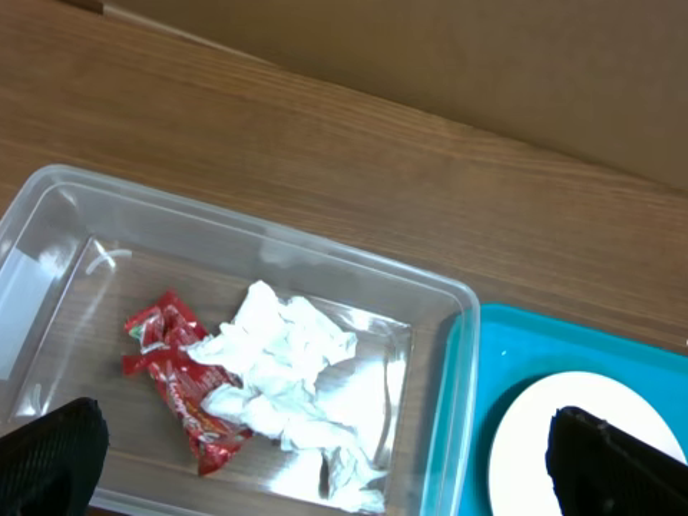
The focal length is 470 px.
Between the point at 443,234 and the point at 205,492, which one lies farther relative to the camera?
the point at 443,234

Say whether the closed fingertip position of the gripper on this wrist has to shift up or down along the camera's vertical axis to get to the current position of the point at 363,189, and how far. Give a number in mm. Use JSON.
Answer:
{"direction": "up", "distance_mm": 101}

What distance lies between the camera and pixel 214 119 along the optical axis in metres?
0.452

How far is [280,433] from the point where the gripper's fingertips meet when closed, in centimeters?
26.9

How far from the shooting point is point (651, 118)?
0.464 meters

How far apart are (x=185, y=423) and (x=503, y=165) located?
0.401 meters

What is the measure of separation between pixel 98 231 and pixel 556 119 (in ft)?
1.491

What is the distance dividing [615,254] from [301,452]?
38.1 cm

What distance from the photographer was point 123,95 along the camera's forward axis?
17.34 inches

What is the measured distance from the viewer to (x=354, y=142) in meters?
0.477

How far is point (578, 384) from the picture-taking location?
41.8cm

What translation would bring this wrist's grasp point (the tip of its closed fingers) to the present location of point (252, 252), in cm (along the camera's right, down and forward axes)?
(-6.6, -3.8, 25.9)

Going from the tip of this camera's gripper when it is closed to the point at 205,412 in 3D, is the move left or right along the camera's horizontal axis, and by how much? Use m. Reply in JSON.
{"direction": "left", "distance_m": 0.095}

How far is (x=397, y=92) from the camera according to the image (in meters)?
0.499

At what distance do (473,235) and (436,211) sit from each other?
0.145 feet

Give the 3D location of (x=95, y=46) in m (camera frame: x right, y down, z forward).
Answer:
(-0.247, -0.210, 0.451)

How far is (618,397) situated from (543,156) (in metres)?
0.259

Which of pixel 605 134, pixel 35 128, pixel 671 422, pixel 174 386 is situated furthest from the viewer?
pixel 605 134

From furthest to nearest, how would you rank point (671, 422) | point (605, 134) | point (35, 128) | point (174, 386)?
point (605, 134)
point (671, 422)
point (35, 128)
point (174, 386)

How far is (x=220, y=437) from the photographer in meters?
0.314

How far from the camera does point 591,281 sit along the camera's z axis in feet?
1.577

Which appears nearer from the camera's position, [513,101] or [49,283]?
[49,283]

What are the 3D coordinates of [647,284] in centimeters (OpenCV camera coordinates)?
(31.6, 2.8, 49.4)

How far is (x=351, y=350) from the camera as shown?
0.386 m

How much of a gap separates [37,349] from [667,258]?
611 millimetres

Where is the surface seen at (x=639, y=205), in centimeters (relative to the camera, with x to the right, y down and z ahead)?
(33.0, -5.8, 52.8)

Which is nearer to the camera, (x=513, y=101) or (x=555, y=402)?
(x=555, y=402)
